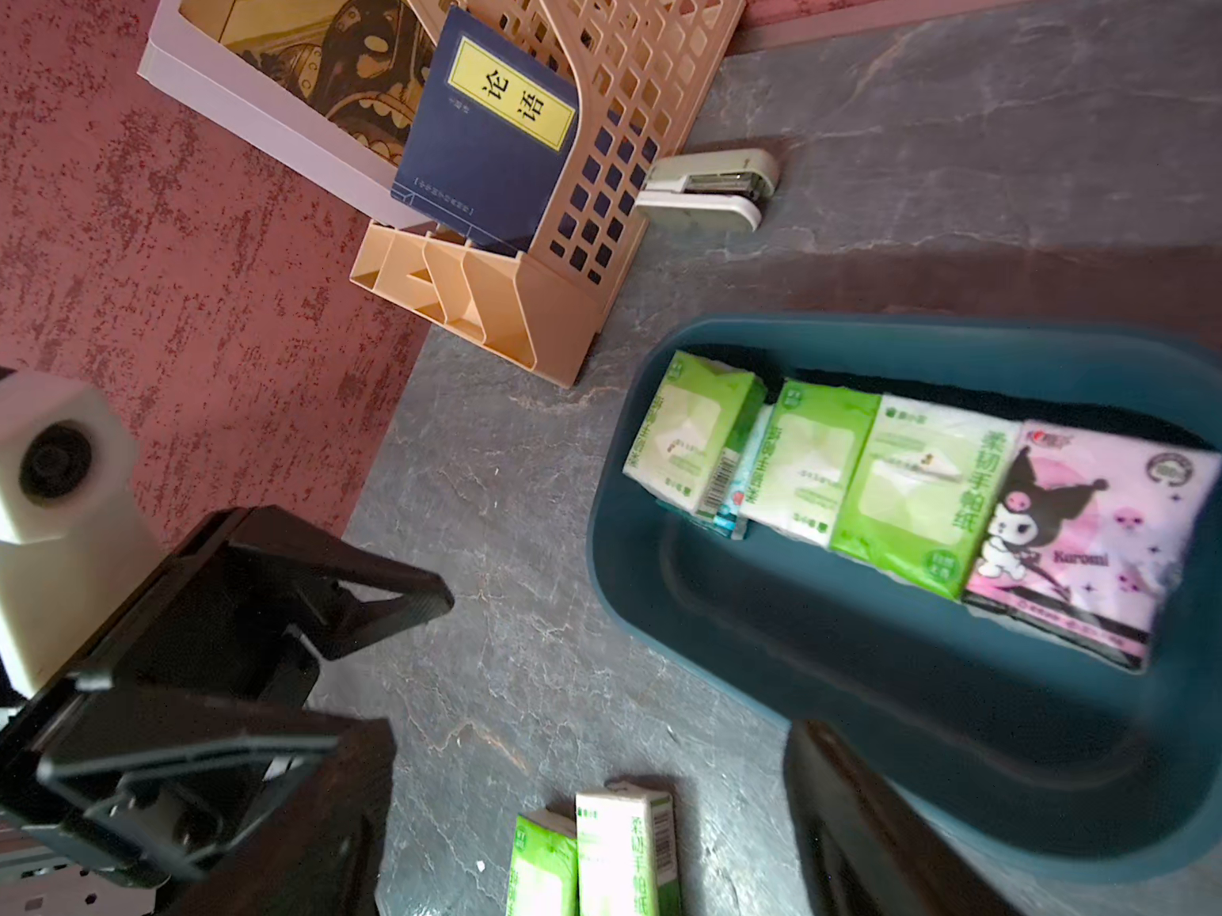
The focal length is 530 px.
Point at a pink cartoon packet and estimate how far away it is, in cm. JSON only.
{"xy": [1099, 503], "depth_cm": 18.8}
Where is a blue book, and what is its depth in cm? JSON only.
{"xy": [497, 114], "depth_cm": 40.4}
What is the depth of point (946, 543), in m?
0.219
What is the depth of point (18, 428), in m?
0.126
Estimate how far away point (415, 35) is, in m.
0.450
